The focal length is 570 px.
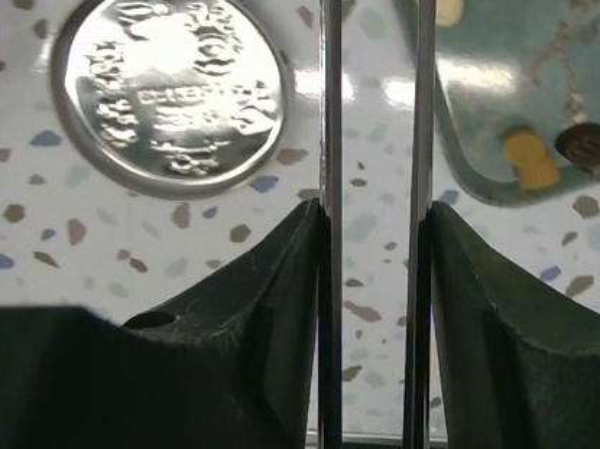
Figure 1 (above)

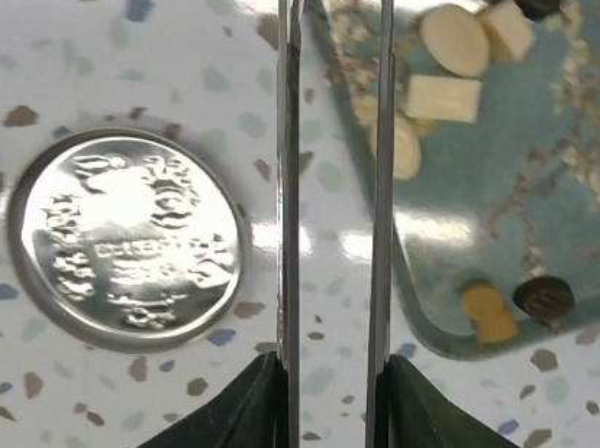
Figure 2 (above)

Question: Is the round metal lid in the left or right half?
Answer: left

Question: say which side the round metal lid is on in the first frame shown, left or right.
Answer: left

